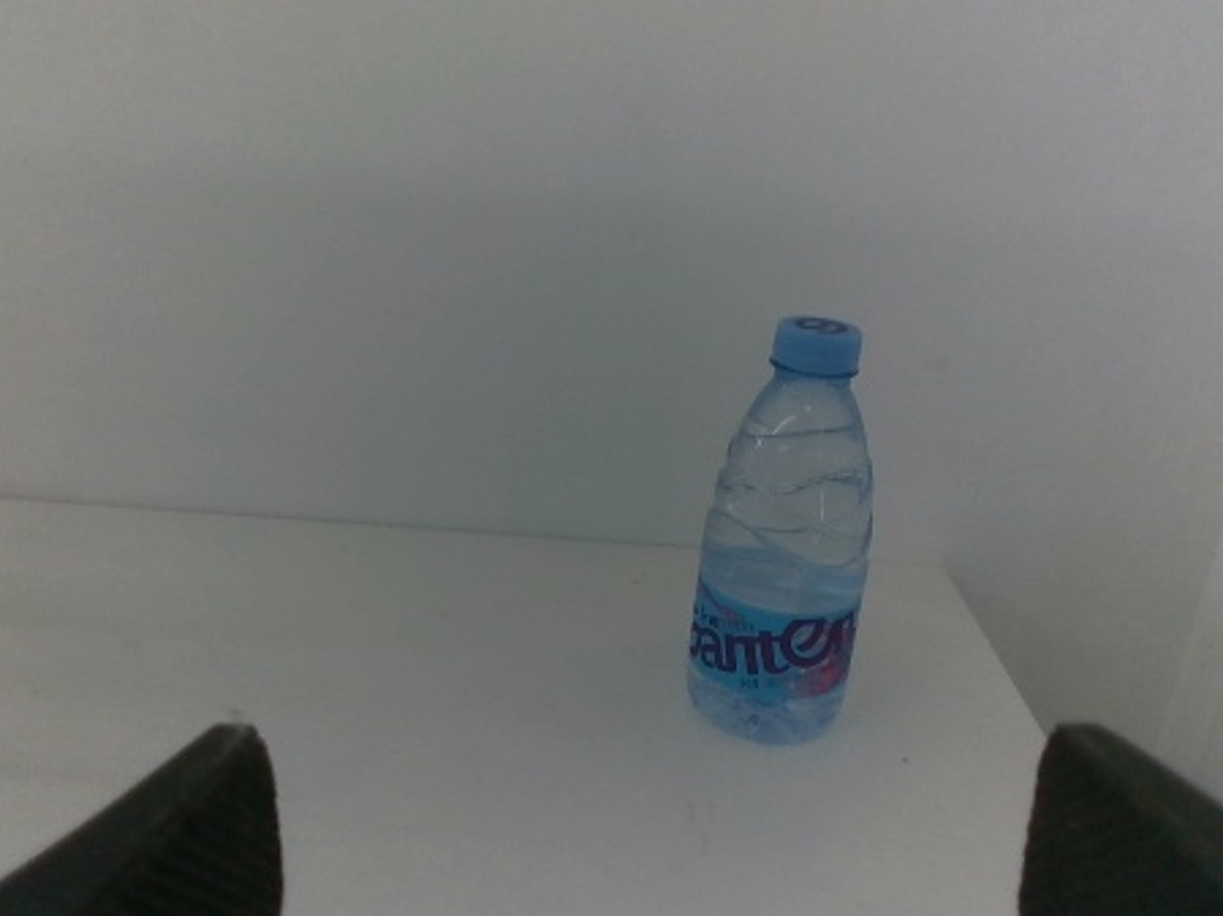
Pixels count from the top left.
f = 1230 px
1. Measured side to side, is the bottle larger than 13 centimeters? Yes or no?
No
